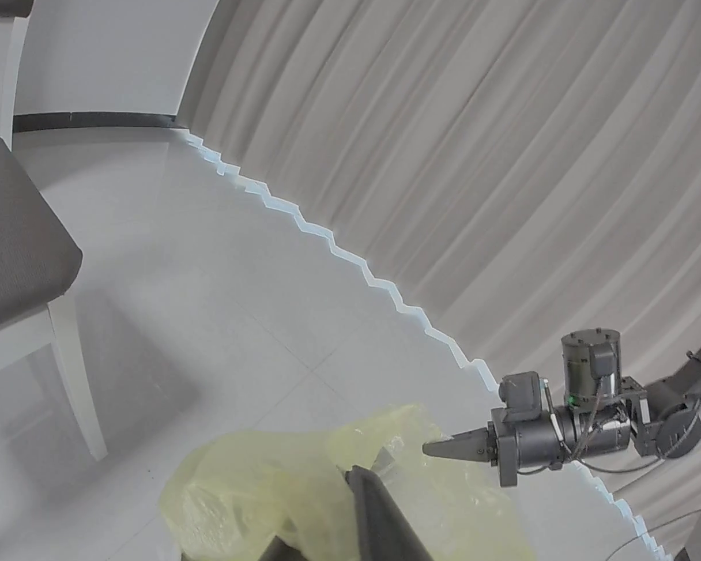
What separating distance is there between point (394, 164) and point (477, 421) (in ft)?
3.622

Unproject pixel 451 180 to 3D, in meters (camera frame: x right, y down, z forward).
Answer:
(0.409, -0.412, 1.167)

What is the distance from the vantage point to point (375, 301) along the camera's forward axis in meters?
1.301

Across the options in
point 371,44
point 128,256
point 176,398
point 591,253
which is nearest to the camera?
point 176,398

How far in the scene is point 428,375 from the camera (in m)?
1.092

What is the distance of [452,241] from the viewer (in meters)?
1.223

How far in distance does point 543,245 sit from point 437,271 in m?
0.451

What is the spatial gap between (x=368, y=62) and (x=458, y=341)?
4.388 ft

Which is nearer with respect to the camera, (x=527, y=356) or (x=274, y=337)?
(x=274, y=337)

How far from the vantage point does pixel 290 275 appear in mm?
1116

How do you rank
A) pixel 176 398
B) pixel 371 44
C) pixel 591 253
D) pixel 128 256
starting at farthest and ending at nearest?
pixel 371 44 → pixel 591 253 → pixel 128 256 → pixel 176 398

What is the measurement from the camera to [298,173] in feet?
4.791

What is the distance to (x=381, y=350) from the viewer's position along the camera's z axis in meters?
1.054

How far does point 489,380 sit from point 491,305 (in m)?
0.376

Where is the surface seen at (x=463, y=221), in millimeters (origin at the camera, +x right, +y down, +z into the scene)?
(461, -248, 1183)

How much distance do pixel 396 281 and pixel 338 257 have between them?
30.1 centimetres

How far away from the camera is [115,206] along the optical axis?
88.9 cm

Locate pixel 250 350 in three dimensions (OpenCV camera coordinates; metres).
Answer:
(-0.265, 0.183, 0.749)

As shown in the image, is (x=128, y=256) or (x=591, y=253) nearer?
(x=128, y=256)

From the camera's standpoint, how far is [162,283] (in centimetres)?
75.7

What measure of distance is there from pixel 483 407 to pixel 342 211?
1.095 m

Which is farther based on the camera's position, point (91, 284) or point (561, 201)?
point (561, 201)

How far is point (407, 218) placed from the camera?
129.2cm
